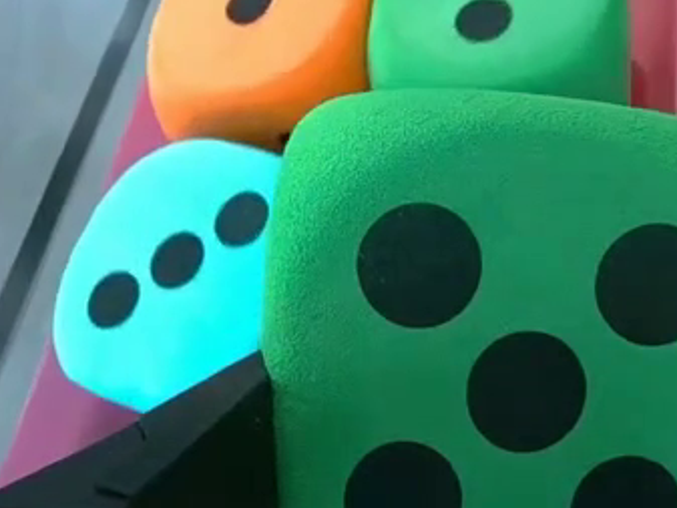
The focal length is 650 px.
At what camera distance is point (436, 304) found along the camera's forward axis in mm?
86

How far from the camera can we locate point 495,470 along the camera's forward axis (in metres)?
0.087

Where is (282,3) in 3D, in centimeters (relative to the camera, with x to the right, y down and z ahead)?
(-1.7, -8.1, 21.5)

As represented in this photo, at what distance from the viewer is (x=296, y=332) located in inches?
3.50

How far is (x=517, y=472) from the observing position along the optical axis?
0.086m

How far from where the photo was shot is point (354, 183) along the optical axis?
86 mm

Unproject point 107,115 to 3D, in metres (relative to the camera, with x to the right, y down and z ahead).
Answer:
(-0.552, -0.340, 1.709)

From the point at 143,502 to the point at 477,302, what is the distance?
0.045 meters

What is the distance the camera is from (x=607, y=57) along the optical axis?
17.2cm

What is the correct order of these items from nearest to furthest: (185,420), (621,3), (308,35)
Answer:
(185,420) → (621,3) → (308,35)

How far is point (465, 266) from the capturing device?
0.278 feet

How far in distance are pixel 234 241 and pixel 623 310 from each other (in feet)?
0.399

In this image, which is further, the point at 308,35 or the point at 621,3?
the point at 308,35

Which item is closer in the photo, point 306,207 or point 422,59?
point 306,207

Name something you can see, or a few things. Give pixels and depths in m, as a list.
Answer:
- bright green die [525,356]: 0.085 m
- teal die [169,276]: 0.188 m
- orange die [254,33]: 0.215 m

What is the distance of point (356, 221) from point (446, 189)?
1.3cm

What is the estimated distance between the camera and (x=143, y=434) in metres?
0.075

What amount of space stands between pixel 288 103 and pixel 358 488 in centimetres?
14.1
